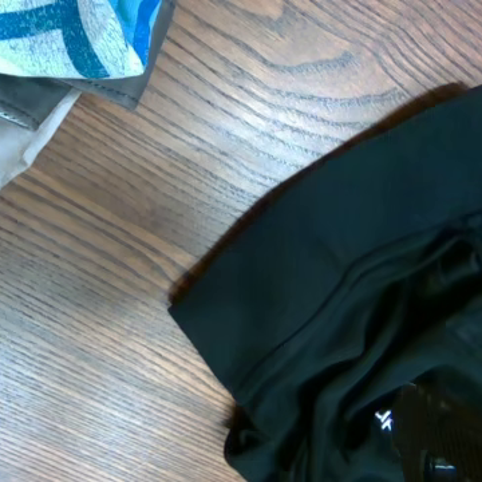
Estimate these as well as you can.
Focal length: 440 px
Before grasping the dark cloth at (410, 273), does the gripper need to go left?
Answer:
No.
The blue striped cloth at (68, 39): left or right of the hand?
Answer:
left
For this image, determine the depth of the blue striped cloth at (68, 39). [centimeters]
Answer:
11.4
image from the wrist: is it up or down to get on the blue striped cloth at (68, 39)
Answer:
up
